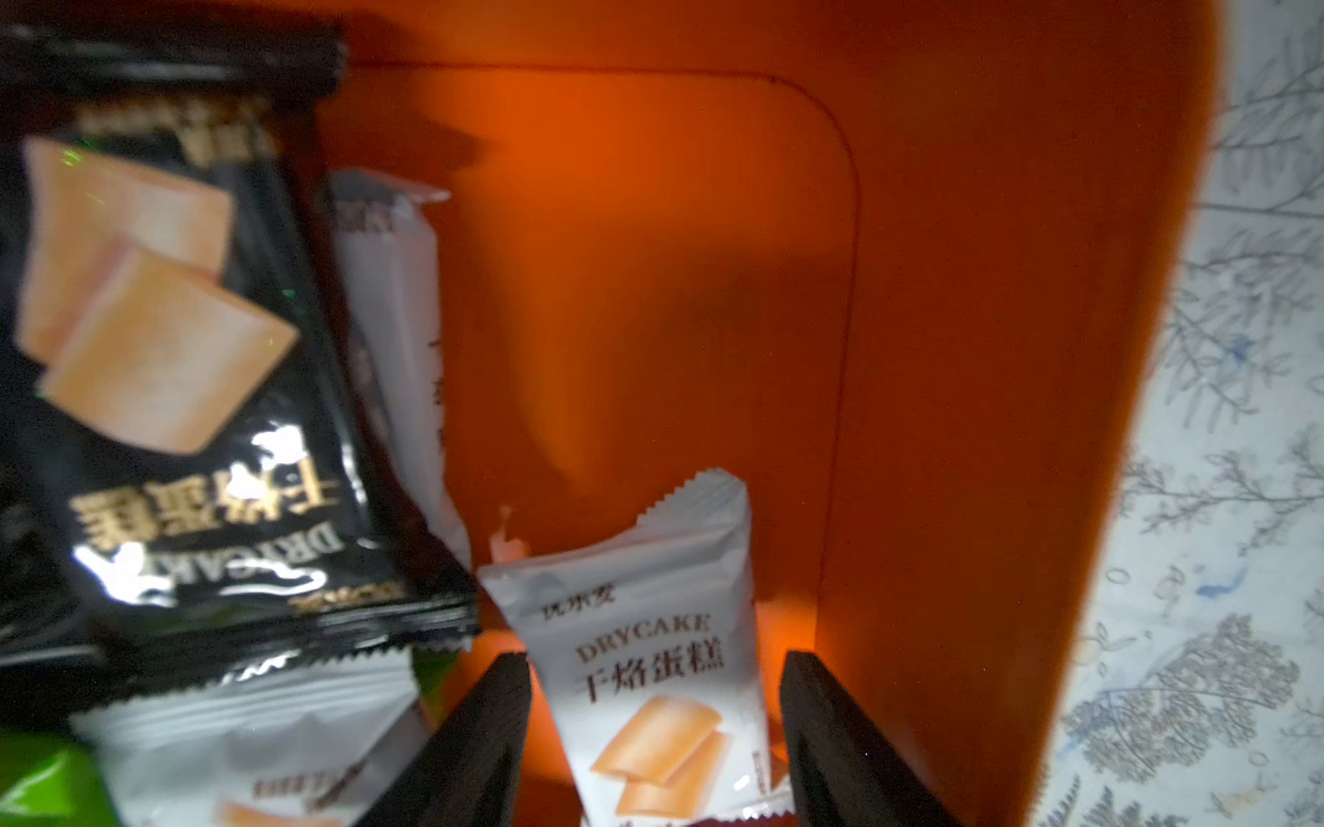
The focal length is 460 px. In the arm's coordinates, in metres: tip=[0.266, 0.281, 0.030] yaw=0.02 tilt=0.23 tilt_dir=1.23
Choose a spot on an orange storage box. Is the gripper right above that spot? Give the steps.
Orange storage box: at (811, 233)
Going straight down, the gripper lands at: (657, 674)
Error right in the image ≈ 0.031 m
Error up in the image ≈ 0.081 m
Image right, in the arm's axes = (cos(yaw), sin(yaw)) = (cos(0.02), sin(0.02)) = (1.000, 0.020)
Image up, in the arm's axes = (-sin(yaw), cos(yaw)) = (-0.020, 1.000)
Move = error right · image right + error up · image up = 0.031 · (1.000, 0.020) + 0.081 · (-0.020, 1.000) = (0.029, 0.082) m
Goal = tip + move = (0.266, 0.281) + (0.029, 0.082) = (0.295, 0.363) m
Distance to move = √(0.029² + 0.082²) = 0.087 m
Lined up (within 0.02 m)? 0.087 ≥ 0.02, so no
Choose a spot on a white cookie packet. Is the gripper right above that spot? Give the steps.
White cookie packet: at (283, 748)
Going straight down, the gripper lands at: (657, 674)
Error right in the image ≈ -0.063 m
Error up in the image ≈ 0.003 m
Image right, in the arm's axes = (cos(yaw), sin(yaw)) = (cos(0.02), sin(0.02)) = (1.000, 0.020)
Image up, in the arm's axes = (-sin(yaw), cos(yaw)) = (-0.020, 1.000)
Move = error right · image right + error up · image up = -0.063 · (1.000, 0.020) + 0.003 · (-0.020, 1.000) = (-0.063, 0.002) m
Goal = tip + move = (0.266, 0.281) + (-0.063, 0.002) = (0.203, 0.283) m
Distance to move = √((-0.063)² + 0.002²) = 0.063 m
Lined up (within 0.02 m)? 0.063 ≥ 0.02, so no
